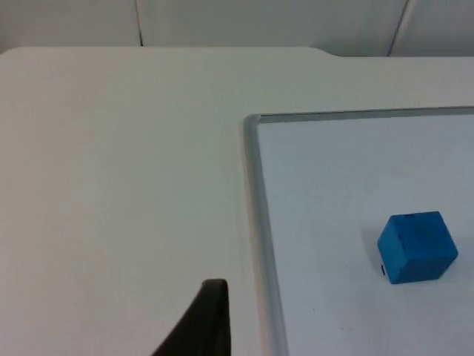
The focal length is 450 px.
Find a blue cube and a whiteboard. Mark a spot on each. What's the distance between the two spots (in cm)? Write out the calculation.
Blue cube: at (417, 248), depth ≈ 41.1 cm
Whiteboard: at (333, 173), depth ≈ 53.8 cm
Difference across the image ≈ 8.5 cm
Depth difference = 53.8 - 41.1 = 12.7 cm
Straight-line distance = √(difference across the image² + depth difference²) = √(8.5² + 12.7²) = 15.3 cm
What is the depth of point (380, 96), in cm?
64.1
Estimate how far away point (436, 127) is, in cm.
59.7
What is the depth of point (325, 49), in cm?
73.2
